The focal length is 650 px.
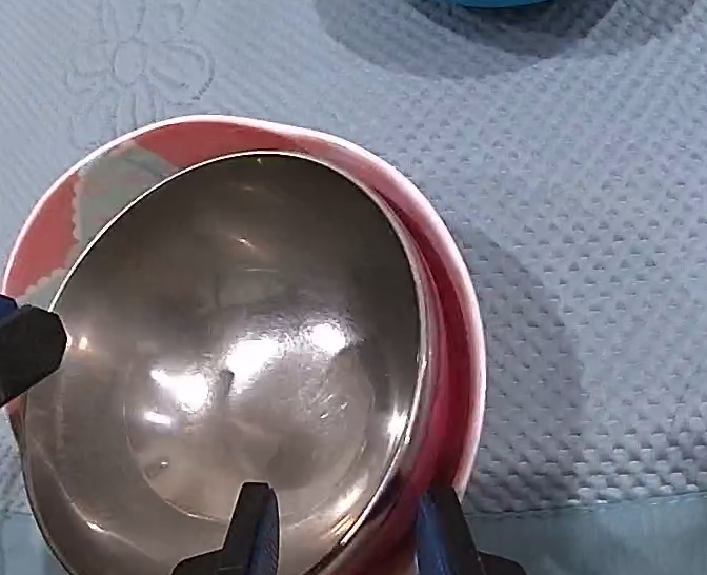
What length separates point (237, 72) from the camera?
0.809ft

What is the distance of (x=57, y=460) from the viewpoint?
0.142 metres

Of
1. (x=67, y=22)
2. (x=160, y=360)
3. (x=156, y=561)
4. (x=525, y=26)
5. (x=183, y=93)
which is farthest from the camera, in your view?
(x=67, y=22)

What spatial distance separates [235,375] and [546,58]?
14.1cm

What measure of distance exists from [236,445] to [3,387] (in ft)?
0.190

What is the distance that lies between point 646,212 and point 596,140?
2.7 cm

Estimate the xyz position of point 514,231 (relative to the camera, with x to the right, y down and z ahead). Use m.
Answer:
(0.049, -0.017, 0.191)

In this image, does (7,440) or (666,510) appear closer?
(666,510)

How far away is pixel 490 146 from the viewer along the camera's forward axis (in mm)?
199

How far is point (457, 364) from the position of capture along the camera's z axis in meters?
0.126

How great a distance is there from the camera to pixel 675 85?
0.588ft

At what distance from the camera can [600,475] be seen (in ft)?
0.547

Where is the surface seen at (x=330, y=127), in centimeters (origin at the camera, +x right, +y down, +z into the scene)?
(-0.8, -5.6, 22.4)

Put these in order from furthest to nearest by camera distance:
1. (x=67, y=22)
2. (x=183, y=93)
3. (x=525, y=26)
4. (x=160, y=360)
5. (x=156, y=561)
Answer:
(x=67, y=22)
(x=183, y=93)
(x=525, y=26)
(x=160, y=360)
(x=156, y=561)

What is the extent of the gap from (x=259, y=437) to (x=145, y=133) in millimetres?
83

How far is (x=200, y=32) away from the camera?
10.26 inches

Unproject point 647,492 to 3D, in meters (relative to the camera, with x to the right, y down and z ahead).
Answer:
(0.082, 0.055, 0.160)

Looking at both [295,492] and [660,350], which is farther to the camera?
[660,350]

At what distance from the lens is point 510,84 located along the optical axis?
7.91 inches

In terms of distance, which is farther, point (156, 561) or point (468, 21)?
point (468, 21)

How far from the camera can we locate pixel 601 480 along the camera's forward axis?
166 millimetres

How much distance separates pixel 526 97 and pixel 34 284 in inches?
6.33

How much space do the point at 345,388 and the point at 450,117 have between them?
108 mm
